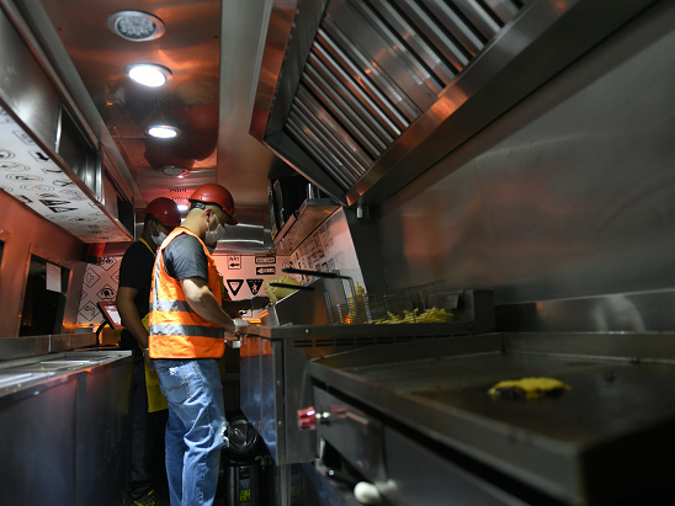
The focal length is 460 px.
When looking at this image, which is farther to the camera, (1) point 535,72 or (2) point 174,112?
(2) point 174,112

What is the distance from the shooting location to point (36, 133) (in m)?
2.06

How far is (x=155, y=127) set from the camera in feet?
9.58

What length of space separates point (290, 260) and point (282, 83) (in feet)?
10.7

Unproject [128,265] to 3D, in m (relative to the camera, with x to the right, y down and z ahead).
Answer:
(-1.38, 0.08, 3.05)

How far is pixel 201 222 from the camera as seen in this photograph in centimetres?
258

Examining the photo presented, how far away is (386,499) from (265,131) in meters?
2.19

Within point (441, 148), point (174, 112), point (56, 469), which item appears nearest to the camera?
point (56, 469)

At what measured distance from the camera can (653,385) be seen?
0.75 metres

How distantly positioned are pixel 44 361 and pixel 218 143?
1974mm

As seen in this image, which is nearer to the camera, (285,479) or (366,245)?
(285,479)

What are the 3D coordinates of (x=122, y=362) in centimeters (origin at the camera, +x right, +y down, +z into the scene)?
(-126, 64, 270)

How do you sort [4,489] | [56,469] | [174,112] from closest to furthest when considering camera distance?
[4,489]
[56,469]
[174,112]

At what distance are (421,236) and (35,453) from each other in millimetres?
1840

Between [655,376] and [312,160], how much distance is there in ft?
7.44

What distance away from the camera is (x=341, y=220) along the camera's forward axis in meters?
2.93

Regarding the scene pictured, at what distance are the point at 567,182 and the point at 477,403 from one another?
1073 millimetres

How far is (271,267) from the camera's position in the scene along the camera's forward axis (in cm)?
570

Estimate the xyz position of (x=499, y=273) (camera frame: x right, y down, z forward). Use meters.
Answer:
(0.66, 0.09, 1.86)

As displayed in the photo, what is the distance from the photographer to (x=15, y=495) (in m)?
1.40

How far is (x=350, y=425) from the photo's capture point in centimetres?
96

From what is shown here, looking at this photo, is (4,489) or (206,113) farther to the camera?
(206,113)

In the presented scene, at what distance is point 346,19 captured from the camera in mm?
1776
